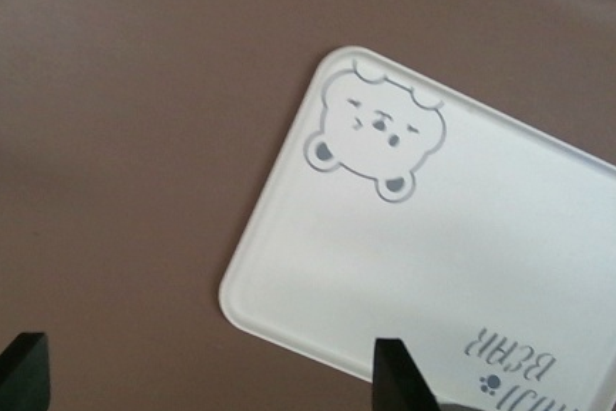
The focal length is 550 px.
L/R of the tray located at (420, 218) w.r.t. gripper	right
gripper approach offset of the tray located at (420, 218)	0.327m
